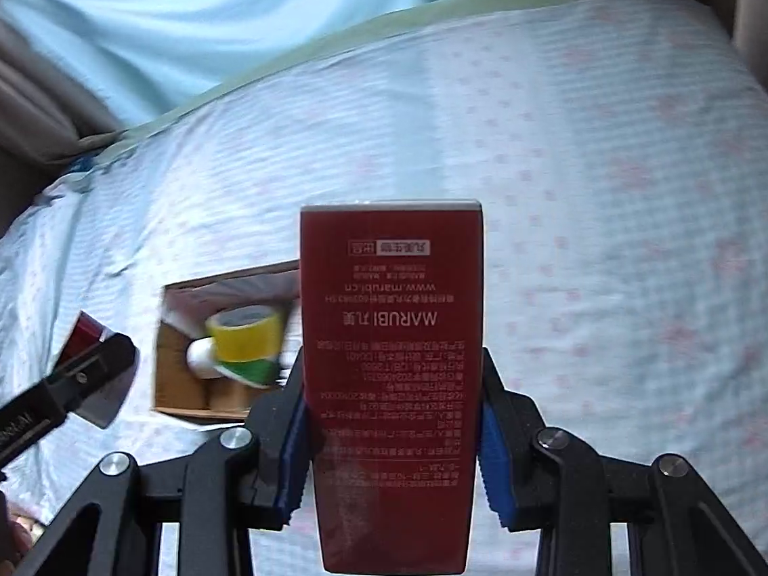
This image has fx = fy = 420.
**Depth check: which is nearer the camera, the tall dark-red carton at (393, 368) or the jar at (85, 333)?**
The tall dark-red carton.

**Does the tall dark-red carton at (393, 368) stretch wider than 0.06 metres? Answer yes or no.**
No.

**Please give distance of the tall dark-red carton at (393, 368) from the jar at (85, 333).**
Roughly 21.5 centimetres.

